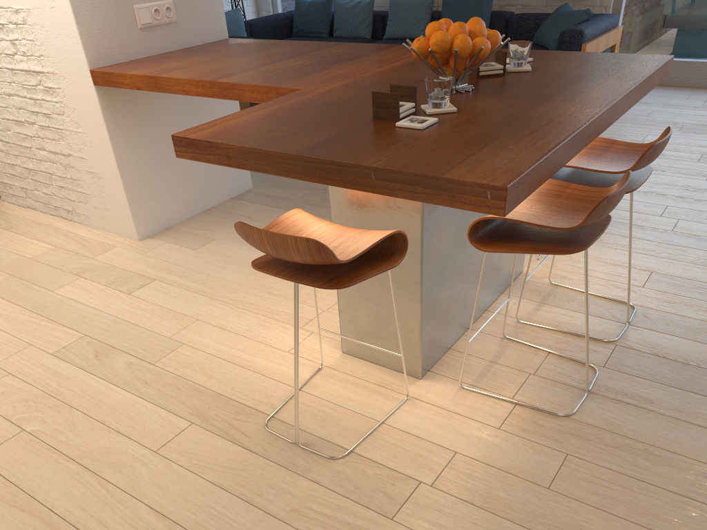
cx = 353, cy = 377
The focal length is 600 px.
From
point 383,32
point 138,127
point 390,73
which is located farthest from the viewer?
point 383,32

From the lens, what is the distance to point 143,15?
3.14 meters

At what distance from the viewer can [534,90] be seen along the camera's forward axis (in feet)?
6.85

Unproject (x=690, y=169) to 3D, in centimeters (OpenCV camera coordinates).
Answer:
(223, -137, 397)

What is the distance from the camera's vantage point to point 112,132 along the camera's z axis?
3.21m

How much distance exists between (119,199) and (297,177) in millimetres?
2155

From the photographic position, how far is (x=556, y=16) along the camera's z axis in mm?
5421

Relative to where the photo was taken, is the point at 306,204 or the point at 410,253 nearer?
the point at 410,253

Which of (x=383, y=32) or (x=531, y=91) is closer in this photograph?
(x=531, y=91)

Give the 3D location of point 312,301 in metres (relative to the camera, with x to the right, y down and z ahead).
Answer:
(-0.19, -0.36, 2.85)

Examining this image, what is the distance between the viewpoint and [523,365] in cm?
235

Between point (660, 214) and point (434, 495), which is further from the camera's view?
point (660, 214)

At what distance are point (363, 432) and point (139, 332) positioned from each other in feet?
4.08

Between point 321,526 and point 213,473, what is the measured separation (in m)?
0.44

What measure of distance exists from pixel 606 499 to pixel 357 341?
3.22 feet

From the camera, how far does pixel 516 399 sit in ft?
7.18

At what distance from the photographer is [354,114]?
6.45 feet

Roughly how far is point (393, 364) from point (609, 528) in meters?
0.99

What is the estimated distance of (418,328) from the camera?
2.19 metres

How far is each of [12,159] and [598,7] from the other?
212 inches

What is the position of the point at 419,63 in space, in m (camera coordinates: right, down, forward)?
(0.29, -1.36, 2.61)

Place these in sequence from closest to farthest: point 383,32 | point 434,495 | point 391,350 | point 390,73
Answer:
point 434,495 < point 391,350 < point 390,73 < point 383,32

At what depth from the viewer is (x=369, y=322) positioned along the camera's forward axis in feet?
7.58
